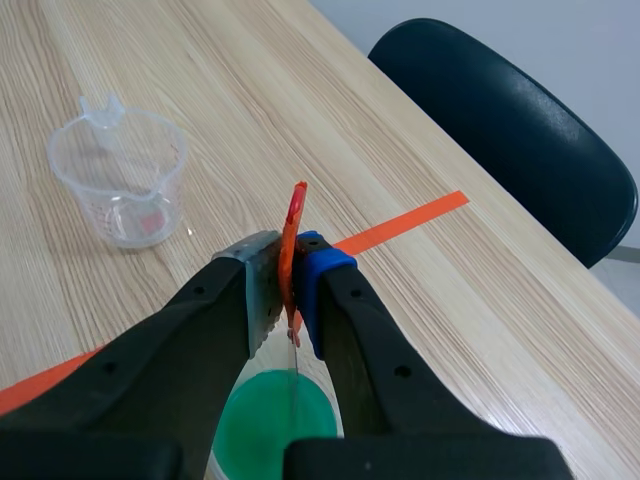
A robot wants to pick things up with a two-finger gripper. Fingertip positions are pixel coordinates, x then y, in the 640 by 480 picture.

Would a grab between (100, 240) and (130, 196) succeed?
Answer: Yes

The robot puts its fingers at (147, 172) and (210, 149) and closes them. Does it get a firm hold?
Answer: Yes

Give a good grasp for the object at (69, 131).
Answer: [[143, 189], [210, 202]]

